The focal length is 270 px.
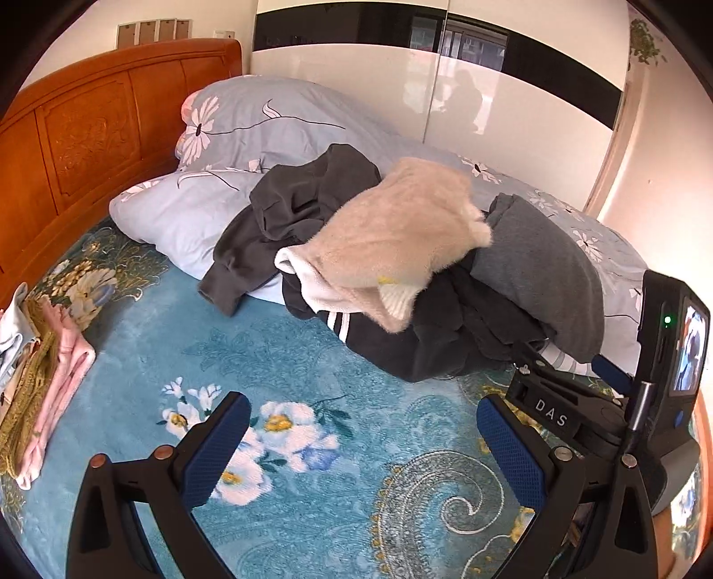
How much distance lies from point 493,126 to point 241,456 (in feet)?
4.254

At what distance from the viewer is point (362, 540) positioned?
20.0 cm

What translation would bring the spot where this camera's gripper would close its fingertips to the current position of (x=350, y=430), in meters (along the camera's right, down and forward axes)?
(-0.011, 0.089, 0.140)

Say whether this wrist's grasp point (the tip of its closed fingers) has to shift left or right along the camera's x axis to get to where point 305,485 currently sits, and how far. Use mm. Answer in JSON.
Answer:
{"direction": "left", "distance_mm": 55}

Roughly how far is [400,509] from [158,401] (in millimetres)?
313

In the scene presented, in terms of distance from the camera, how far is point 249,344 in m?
0.323

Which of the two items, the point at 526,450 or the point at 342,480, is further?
the point at 342,480

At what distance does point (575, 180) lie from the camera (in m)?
0.685

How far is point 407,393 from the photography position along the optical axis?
29.7 cm

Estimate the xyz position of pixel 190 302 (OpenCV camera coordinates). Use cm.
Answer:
(-25.5, -1.6, 35.4)

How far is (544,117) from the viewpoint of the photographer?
2.467 feet

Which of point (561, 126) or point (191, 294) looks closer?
point (191, 294)

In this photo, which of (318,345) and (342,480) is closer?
(342,480)

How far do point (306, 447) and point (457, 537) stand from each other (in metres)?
0.189

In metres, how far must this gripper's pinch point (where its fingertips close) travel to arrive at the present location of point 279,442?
0.184

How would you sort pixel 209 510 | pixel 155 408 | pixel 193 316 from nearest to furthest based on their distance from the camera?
1. pixel 209 510
2. pixel 155 408
3. pixel 193 316

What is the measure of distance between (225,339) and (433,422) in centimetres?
27.5

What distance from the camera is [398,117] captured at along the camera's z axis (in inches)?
27.43

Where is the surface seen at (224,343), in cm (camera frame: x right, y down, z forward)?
(-17.6, 4.0, 32.2)

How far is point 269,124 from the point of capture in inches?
21.88

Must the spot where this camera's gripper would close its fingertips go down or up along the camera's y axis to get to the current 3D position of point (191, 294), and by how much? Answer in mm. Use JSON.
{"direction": "up", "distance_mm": 64}

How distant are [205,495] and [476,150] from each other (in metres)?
0.991

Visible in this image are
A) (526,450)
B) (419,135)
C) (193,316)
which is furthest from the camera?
(419,135)

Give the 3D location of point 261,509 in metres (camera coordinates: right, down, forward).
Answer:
(-0.102, 0.200, 0.213)

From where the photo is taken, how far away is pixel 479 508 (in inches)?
8.44

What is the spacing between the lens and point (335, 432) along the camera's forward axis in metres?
0.269

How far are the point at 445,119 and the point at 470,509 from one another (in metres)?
1.030
